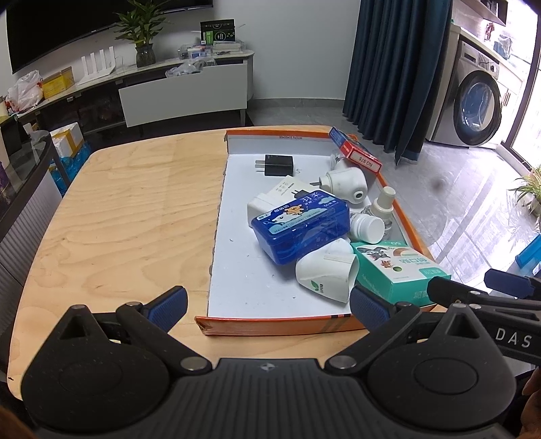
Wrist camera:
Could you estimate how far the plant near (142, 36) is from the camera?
around 85.3 cm

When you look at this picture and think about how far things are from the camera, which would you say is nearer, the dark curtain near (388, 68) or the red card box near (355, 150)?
the red card box

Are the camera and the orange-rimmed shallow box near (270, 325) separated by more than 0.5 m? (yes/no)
no

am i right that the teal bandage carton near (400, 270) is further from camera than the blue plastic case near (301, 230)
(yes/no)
no

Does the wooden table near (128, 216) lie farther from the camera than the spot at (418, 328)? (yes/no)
yes

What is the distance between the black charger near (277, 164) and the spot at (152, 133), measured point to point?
around 126.3 cm

